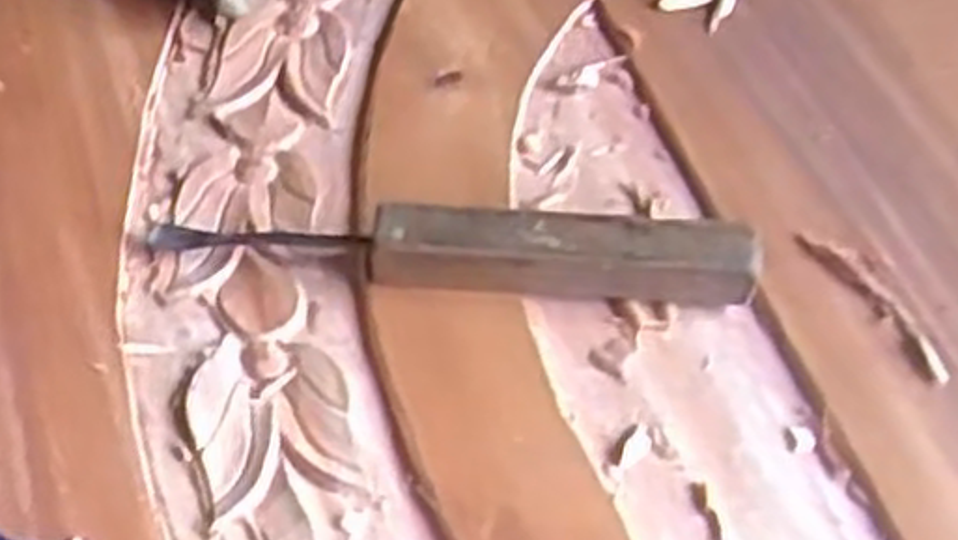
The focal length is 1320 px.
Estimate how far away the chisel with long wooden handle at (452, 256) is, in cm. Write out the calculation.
Edge pixels: (149, 232), (759, 267)
Actual size ≈ 22.7 cm
Size in the image = √((759 - 149)² + (267 - 232)²) = 611 px
Depth = focal length × actual size / size in the image = 1320 × 22.7 / 611 = 49.0 cm
